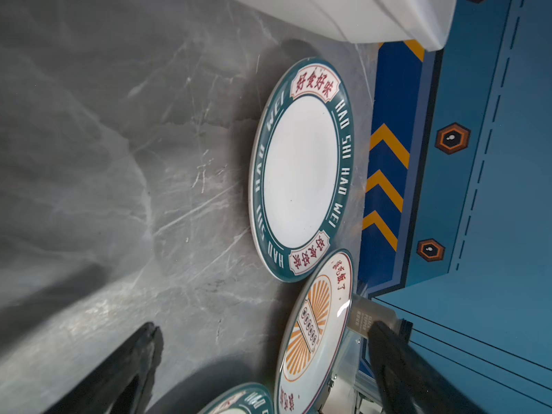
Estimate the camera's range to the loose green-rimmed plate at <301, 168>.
22.1 centimetres

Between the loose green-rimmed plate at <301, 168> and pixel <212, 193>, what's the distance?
10.3 centimetres

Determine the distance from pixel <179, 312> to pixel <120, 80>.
11.9 centimetres

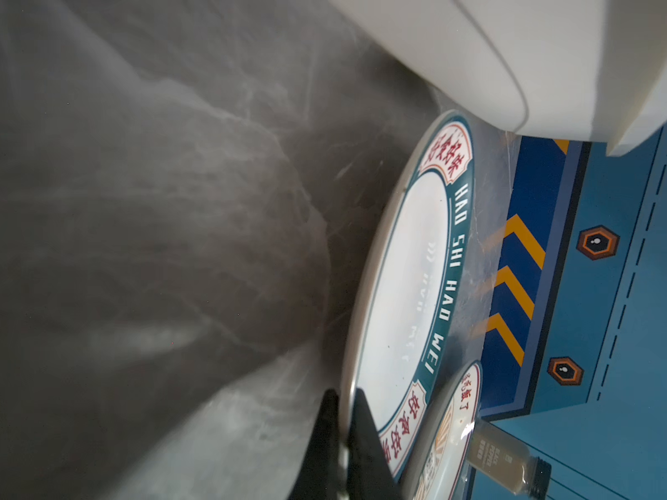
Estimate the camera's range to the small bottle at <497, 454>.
33.6 centimetres

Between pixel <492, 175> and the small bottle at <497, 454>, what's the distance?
31.1 centimetres

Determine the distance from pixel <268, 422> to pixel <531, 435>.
57.9 centimetres

